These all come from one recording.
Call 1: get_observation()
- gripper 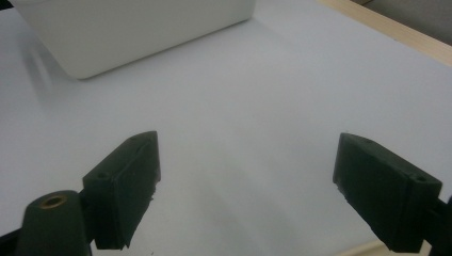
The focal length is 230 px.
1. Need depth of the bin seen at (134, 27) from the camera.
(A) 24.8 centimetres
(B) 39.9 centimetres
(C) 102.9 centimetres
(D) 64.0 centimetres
A
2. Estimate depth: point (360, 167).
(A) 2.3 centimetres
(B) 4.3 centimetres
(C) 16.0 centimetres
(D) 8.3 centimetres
D
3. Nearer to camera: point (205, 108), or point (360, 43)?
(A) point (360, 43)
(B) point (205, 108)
B
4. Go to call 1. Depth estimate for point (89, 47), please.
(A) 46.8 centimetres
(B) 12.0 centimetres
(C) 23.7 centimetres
C
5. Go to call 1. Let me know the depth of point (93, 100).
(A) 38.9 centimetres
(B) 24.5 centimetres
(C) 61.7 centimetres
B
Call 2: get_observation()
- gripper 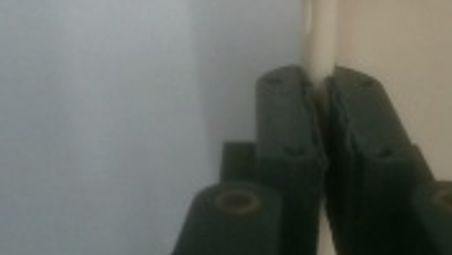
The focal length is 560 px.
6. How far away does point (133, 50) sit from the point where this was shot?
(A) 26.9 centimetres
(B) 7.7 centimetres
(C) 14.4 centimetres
C
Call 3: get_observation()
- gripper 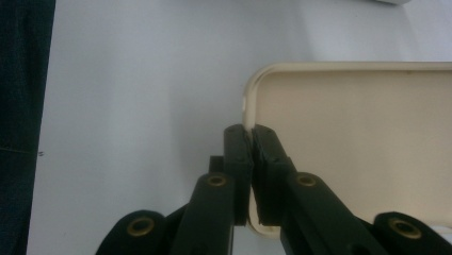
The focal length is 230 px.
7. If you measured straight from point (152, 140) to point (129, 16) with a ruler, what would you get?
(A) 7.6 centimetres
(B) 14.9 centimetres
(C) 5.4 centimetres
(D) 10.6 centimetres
D
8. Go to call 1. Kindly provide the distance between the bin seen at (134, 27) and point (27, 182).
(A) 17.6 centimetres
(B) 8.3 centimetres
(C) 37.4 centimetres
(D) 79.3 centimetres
A
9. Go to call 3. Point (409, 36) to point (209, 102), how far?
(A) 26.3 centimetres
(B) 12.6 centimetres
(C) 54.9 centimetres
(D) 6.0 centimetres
A
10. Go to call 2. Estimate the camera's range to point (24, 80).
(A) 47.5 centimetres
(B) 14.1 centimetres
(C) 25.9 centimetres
B
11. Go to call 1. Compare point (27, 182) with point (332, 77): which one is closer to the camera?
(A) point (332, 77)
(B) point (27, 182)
B
